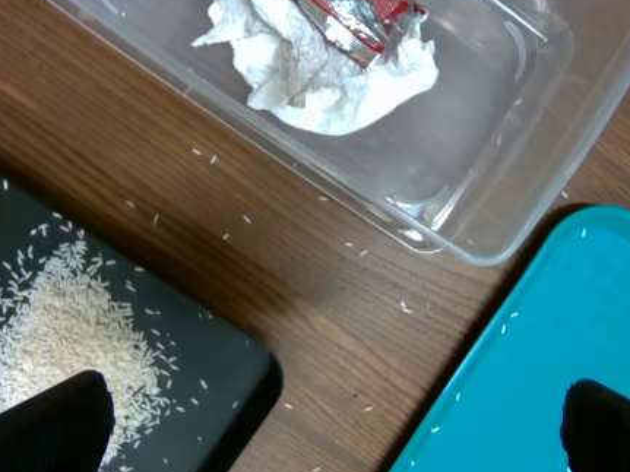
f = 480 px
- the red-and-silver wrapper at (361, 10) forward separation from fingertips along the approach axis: 9 in
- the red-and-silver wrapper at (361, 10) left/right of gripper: right
